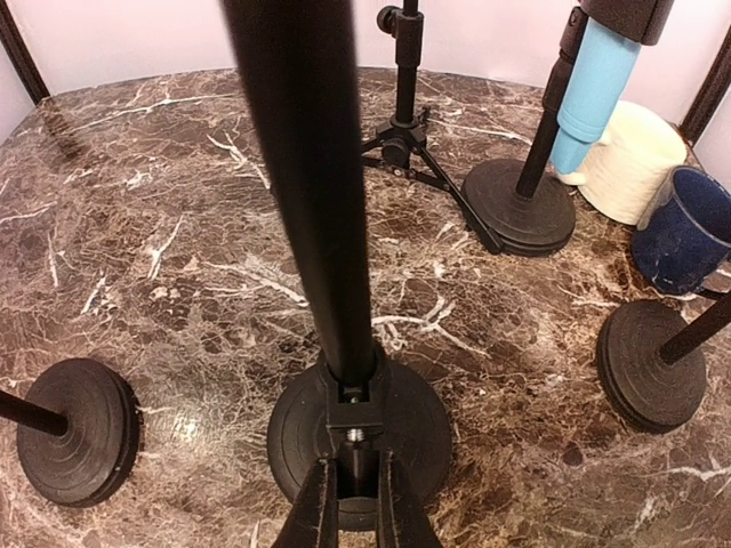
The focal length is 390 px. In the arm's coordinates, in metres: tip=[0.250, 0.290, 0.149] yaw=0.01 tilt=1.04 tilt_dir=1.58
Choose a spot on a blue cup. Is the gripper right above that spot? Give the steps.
Blue cup: at (681, 239)
Spot straight below the gripper: (356, 473)
Error right in the picture ~ 0.255 m
Error up in the picture ~ 0.143 m
Picture right, in the arm's axes = (cos(yaw), sin(yaw)) = (cos(0.01), sin(0.01)) = (1.000, 0.010)
Picture up, in the arm's axes = (-sin(yaw), cos(yaw)) = (-0.010, 1.000)
Move = error right * picture right + error up * picture up = 0.255 * (1.000, 0.010) + 0.143 * (-0.010, 1.000) = (0.254, 0.146) m
Goal = tip + move = (0.250, 0.290) + (0.254, 0.146) = (0.504, 0.436) m
Distance to move = sqrt(0.254**2 + 0.146**2) = 0.293 m
Lined up (within 0.02 m)? 0.293 >= 0.02, so no
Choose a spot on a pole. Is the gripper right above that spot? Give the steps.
Pole: at (292, 48)
Spot straight below the gripper: (356, 473)
Error right in the picture ~ -0.005 m
Error up in the picture ~ 0.025 m
Picture right, in the arm's axes = (cos(yaw), sin(yaw)) = (cos(0.01), sin(0.01)) = (1.000, 0.010)
Picture up, in the arm's axes = (-sin(yaw), cos(yaw)) = (-0.010, 1.000)
Move = error right * picture right + error up * picture up = -0.005 * (1.000, 0.010) + 0.025 * (-0.010, 1.000) = (-0.005, 0.025) m
Goal = tip + move = (0.250, 0.290) + (-0.005, 0.025) = (0.245, 0.315) m
Distance to move = sqrt((-0.005)**2 + 0.025**2) = 0.025 m
Lined up (within 0.02 m)? 0.025 >= 0.02, so no
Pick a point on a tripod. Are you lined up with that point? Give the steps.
Tripod: at (400, 137)
Spot straight below the gripper: (356, 473)
Error right in the picture ~ 0.035 m
Error up in the picture ~ 0.249 m
Picture right, in the arm's axes = (cos(yaw), sin(yaw)) = (cos(0.01), sin(0.01)) = (1.000, 0.010)
Picture up, in the arm's axes = (-sin(yaw), cos(yaw)) = (-0.010, 1.000)
Move = error right * picture right + error up * picture up = 0.035 * (1.000, 0.010) + 0.249 * (-0.010, 1.000) = (0.033, 0.249) m
Goal = tip + move = (0.250, 0.290) + (0.033, 0.249) = (0.283, 0.539) m
Distance to move = sqrt(0.033**2 + 0.249**2) = 0.251 m
Lined up (within 0.02 m)? 0.251 >= 0.02, so no
